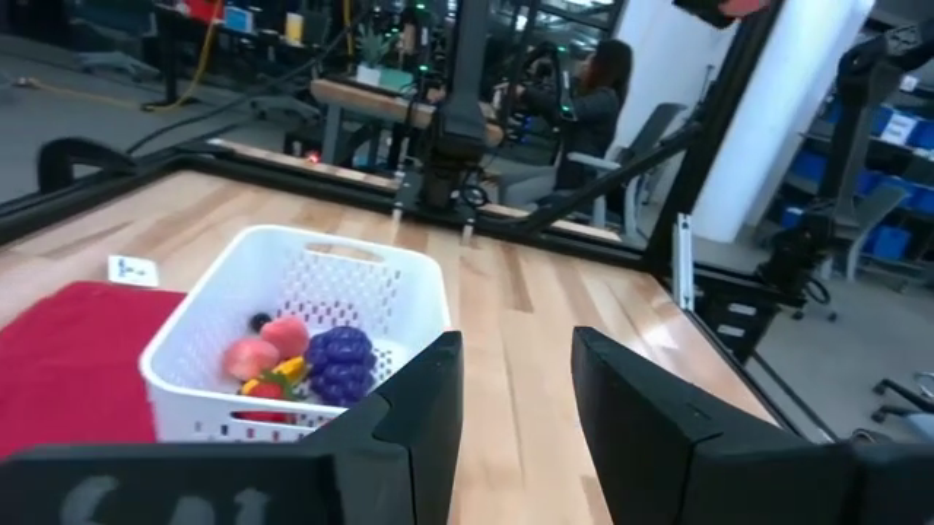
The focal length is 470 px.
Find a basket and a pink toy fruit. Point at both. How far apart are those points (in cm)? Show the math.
Basket: at (280, 274), depth ≈ 39.7 cm
Pink toy fruit: at (251, 356), depth ≈ 32.5 cm
Offset in the image plane ≈ 5.6 cm
Depth offset = 39.7 − 32.5 = 7.2 cm
Distance = √(offset in the image plane² + depth offset²) = √(5.6² + 7.2²) = 9.1 cm
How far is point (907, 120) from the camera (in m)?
4.729
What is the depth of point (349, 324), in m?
0.426
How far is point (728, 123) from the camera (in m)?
0.725
